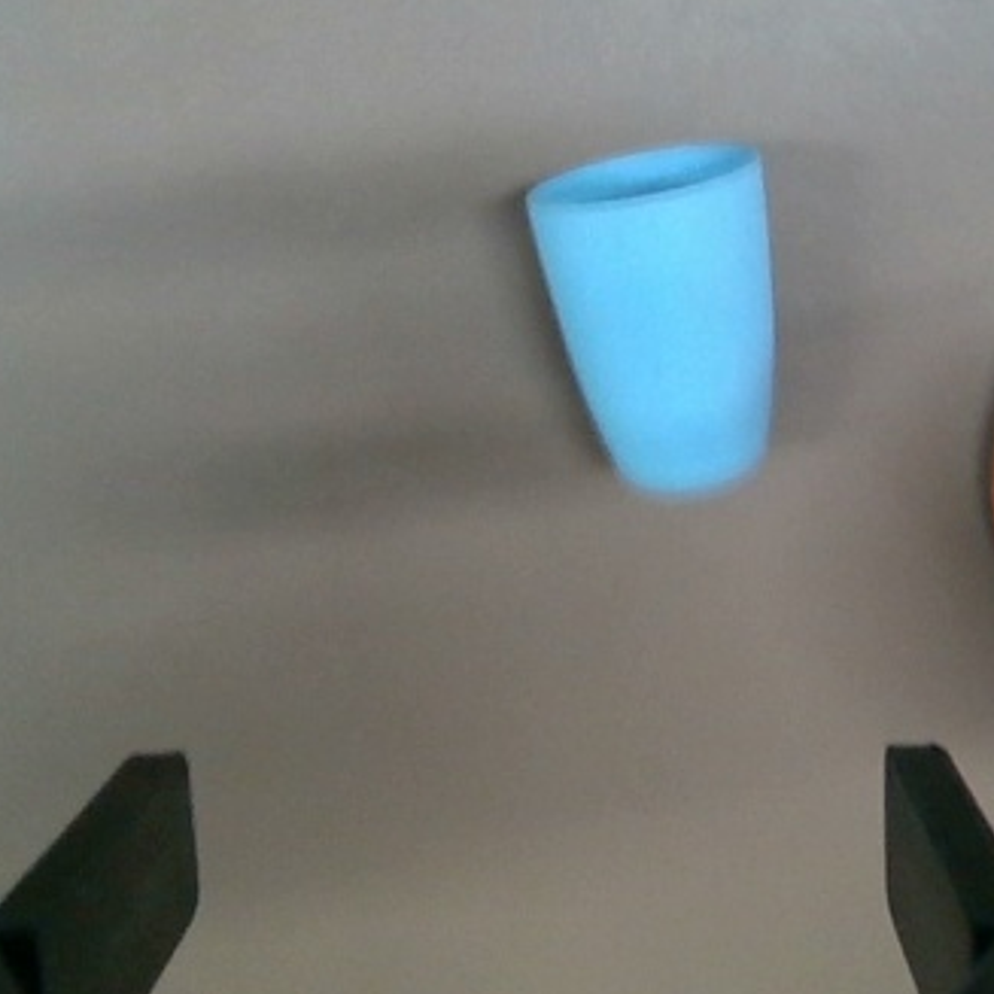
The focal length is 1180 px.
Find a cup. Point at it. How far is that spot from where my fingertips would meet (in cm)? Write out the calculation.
Where the fingertips would meet: pixel (541, 767), depth ≈ 16.4 cm
Cup: pixel (655, 250), depth ≈ 36.4 cm
Ahead = object depth − fingertip depth = 36.4 − 16.4 = 20.0 cm
Right of the fingertips ≈ 2.2 cm
Down from the fingertips ≈ -8.7 cm
Total distance = √(ahead² + right² + down²) = √(20.0² + 2.2² + (-8.7)²) = 21.9 cm
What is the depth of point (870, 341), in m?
0.433
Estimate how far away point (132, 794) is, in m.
0.136
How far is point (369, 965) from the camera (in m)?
0.502
